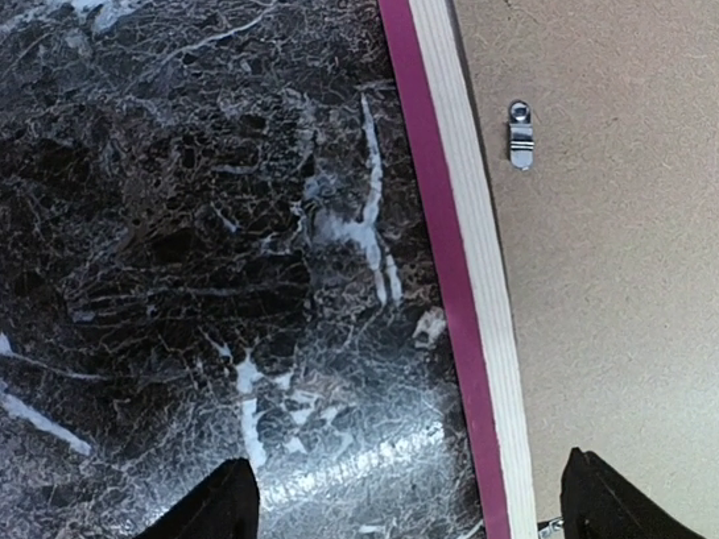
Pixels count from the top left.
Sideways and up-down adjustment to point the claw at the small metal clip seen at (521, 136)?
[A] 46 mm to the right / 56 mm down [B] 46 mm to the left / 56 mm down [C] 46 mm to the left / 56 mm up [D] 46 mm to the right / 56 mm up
[D]

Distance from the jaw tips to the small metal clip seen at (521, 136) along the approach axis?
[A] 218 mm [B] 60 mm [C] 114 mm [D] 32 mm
[C]

